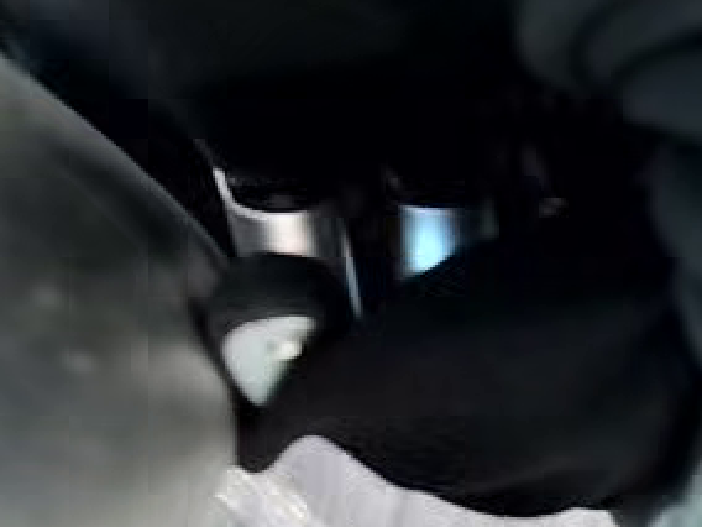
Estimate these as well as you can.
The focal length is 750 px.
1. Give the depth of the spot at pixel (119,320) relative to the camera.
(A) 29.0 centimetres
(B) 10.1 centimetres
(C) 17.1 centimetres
B
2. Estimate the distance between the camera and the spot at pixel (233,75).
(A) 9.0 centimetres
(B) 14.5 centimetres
A
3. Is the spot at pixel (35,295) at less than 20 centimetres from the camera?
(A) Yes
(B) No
A
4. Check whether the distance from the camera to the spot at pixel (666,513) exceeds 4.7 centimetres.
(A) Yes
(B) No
A
